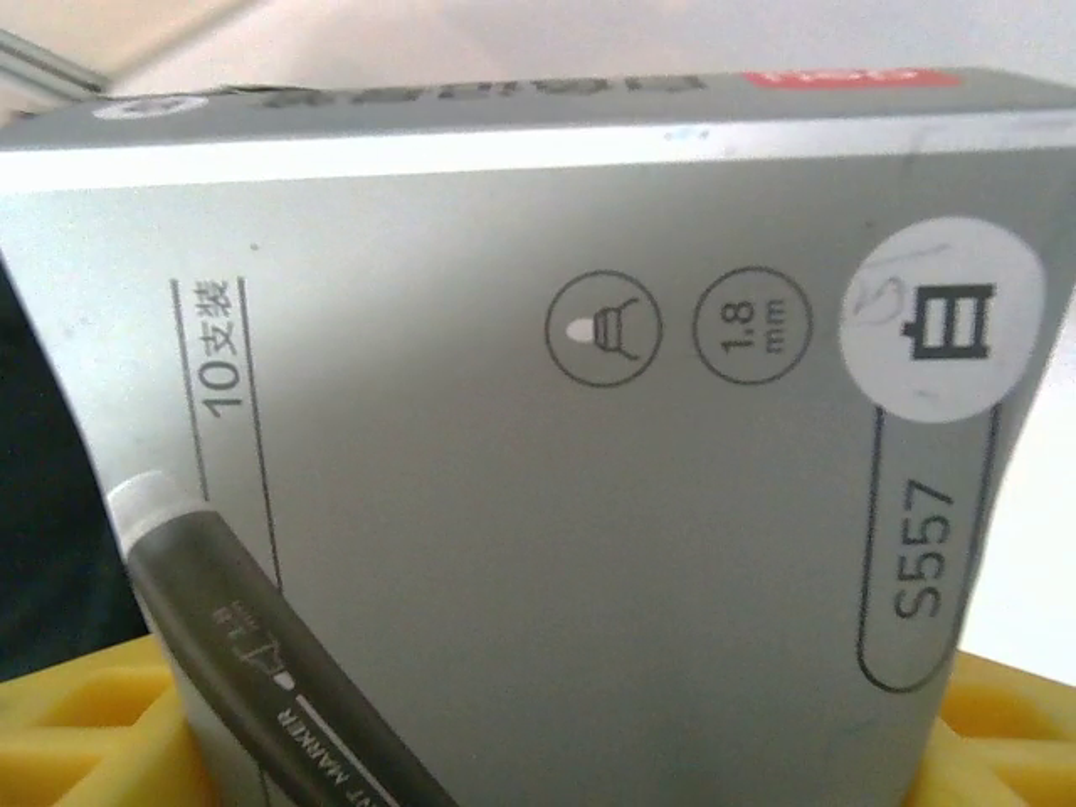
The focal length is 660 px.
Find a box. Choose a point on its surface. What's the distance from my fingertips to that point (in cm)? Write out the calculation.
Where the fingertips would meet: pixel (544, 640), depth ~ 9.4 cm
Box: pixel (602, 399), depth ~ 5.0 cm
Ahead = object depth - fingertip depth = 5.0 - 9.4 = -4.4 cm
Right of the fingertips ~ 0.4 cm
Down from the fingertips ~ -3.4 cm
Distance = sqrt(ahead**2 + right**2 + down**2) = sqrt((-4.4)**2 + 0.4**2 + (-3.4)**2) = 5.6 cm
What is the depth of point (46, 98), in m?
0.676
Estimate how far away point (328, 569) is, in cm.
5.5
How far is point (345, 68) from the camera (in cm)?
47.5
